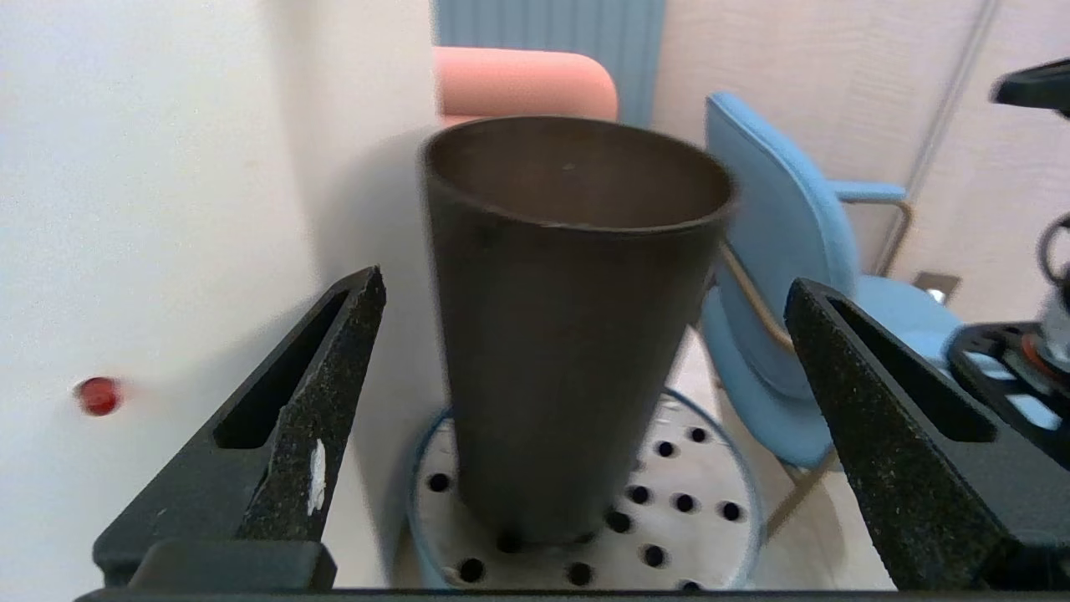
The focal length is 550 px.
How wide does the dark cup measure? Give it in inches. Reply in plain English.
It measures about 2.7 inches.
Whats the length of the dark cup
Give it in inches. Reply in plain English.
About 4.9 inches, I think.
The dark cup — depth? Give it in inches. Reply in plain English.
6.9 inches, roughly.
